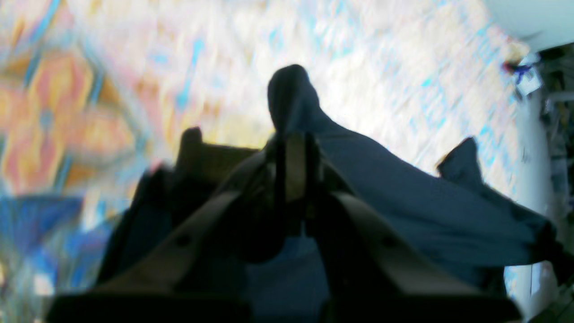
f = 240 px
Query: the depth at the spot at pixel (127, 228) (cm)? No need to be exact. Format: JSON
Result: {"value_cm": 14}
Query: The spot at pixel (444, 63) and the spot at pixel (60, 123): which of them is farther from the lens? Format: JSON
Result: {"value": "spot at pixel (444, 63)"}
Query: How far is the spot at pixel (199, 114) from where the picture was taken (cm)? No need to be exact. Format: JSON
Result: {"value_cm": 18}
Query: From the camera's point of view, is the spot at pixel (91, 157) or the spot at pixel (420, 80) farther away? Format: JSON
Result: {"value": "spot at pixel (420, 80)"}
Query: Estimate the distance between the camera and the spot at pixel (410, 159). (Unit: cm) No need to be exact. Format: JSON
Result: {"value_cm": 34}
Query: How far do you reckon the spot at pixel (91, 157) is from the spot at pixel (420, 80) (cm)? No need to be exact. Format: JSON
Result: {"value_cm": 42}
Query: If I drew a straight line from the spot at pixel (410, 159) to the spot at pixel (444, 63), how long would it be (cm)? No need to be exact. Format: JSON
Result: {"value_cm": 22}
